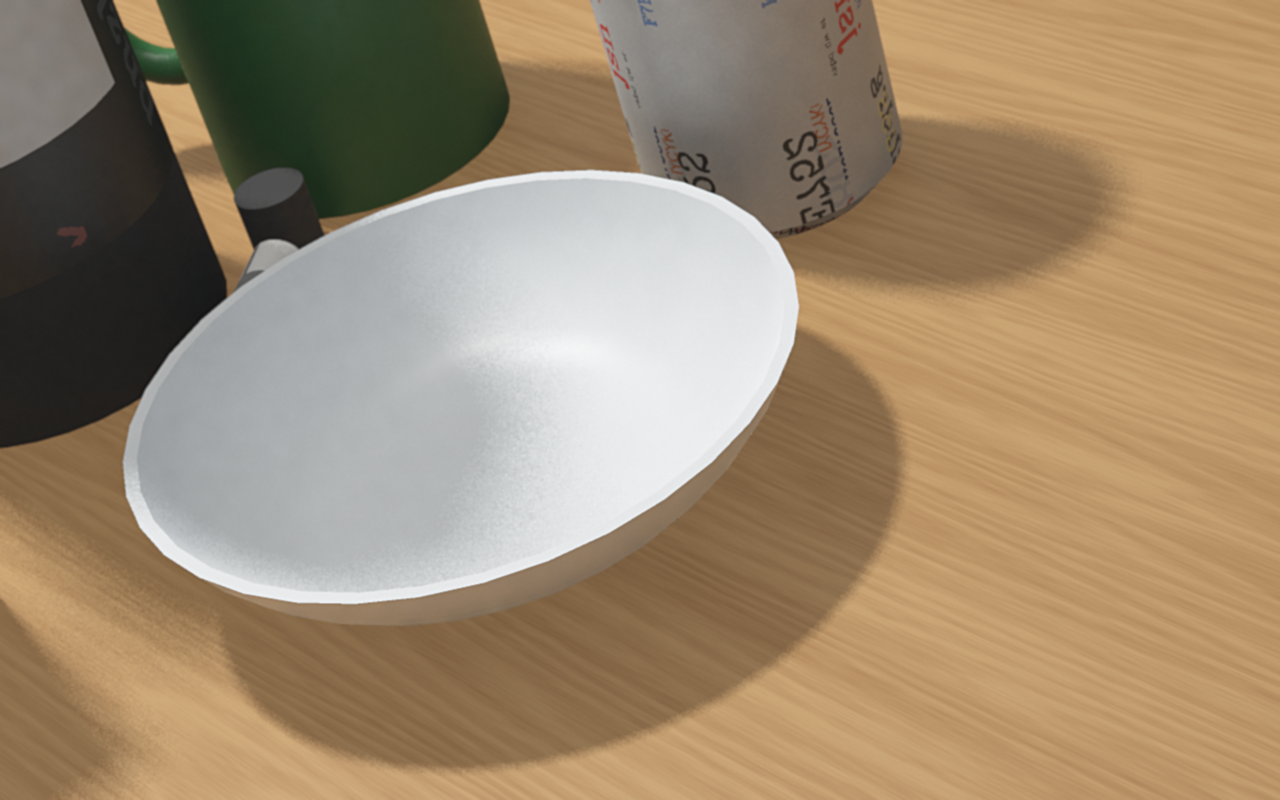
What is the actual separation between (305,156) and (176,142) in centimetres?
7.8

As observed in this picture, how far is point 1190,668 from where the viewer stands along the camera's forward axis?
0.501 meters

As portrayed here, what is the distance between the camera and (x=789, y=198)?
634mm

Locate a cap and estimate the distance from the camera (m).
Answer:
(278, 208), 0.682 m

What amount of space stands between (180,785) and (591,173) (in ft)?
0.557

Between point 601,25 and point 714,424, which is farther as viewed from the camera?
point 601,25

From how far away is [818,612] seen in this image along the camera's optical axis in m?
0.539

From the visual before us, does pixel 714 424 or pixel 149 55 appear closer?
pixel 714 424

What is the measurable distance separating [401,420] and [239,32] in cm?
11.9

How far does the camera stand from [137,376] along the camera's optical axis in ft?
2.159

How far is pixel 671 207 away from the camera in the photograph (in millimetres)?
613

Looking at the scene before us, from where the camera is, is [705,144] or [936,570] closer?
[936,570]

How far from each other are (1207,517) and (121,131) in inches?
10.46

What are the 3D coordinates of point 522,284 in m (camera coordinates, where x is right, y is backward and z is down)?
(-0.027, -0.631, -0.026)

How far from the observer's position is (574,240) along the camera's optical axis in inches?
24.72

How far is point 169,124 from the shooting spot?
0.769 m

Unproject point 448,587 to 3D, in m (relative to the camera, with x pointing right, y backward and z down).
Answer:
(-0.036, -0.519, 0.035)

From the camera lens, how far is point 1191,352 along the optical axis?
575mm
